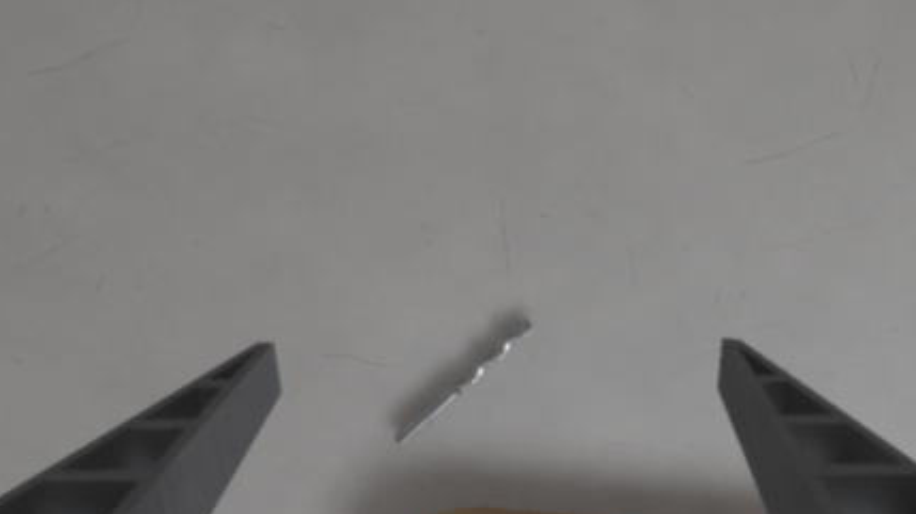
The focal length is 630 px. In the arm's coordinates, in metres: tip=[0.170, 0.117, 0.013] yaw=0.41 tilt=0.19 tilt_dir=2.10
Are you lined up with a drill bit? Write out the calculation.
Drill bit: at (458, 387)
Where the gripper would land: (521, 265)
Offset right in the image ≈ -0.024 m
Offset up in the image ≈ -0.046 m
Image right, in the arm's axes = (cos(yaw), sin(yaw)) = (cos(0.41), sin(0.41)) = (0.917, 0.399)
Image up, in the arm's axes = (-sin(yaw), cos(yaw)) = (-0.399, 0.917)
Move = offset right · image right + offset up · image up = -0.024 · (0.917, 0.399) + (-0.046) · (-0.399, 0.917) = (-0.004, -0.052) m
Target = tip + move = (0.170, 0.117) + (-0.004, -0.052) = (0.166, 0.065) m
Distance to move = √((-0.004)² + (-0.052)²) = 0.052 m
Lined up (within 0.02 m)? 0.052 ≥ 0.02, so no
